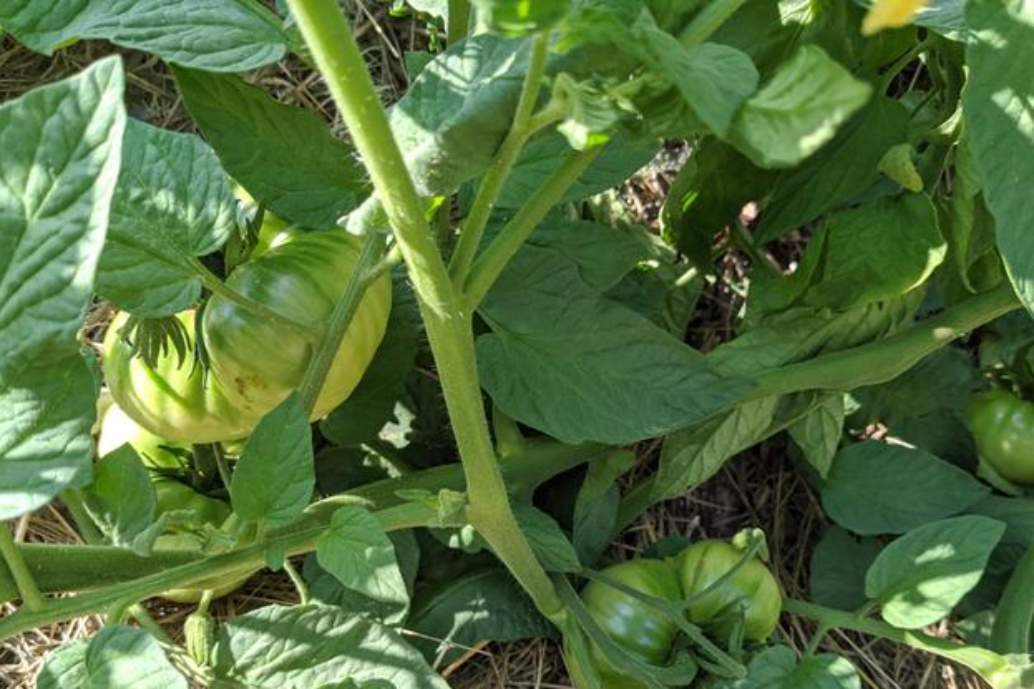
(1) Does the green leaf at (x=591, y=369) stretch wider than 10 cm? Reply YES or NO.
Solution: NO
